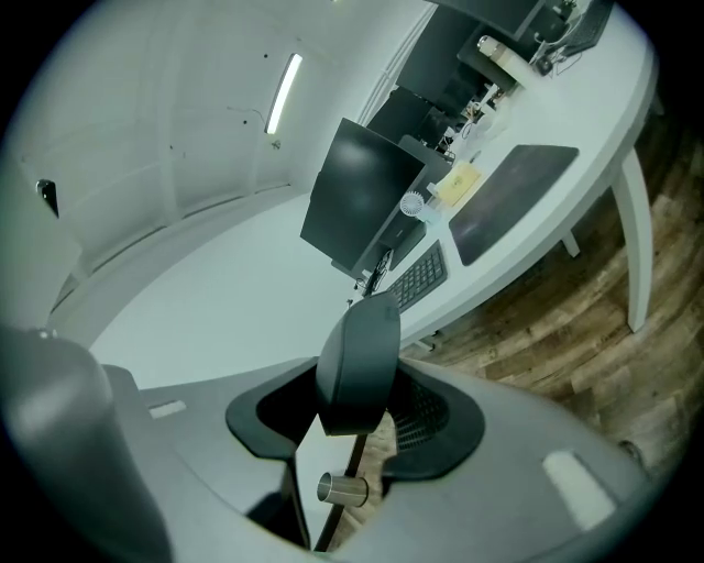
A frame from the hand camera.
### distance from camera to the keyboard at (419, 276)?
0.35 meters

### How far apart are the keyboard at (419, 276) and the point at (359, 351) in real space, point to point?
0.31 meters

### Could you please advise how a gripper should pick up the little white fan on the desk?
Gently, by its handle or base

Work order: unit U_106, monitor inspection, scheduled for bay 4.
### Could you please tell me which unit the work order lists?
U_106

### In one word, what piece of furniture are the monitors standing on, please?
Desk

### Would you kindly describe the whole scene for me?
The view shows a white desk with dark monitors, a keyboard, a dark mat and various small items on it. The floor has a wood pattern, and a bright light is visible against the pale ceiling. Parts of a grey and black gripper fill the lower part of the view.

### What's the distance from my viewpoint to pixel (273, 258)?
1.96 meters

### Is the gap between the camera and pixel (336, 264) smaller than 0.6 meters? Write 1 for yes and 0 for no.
0

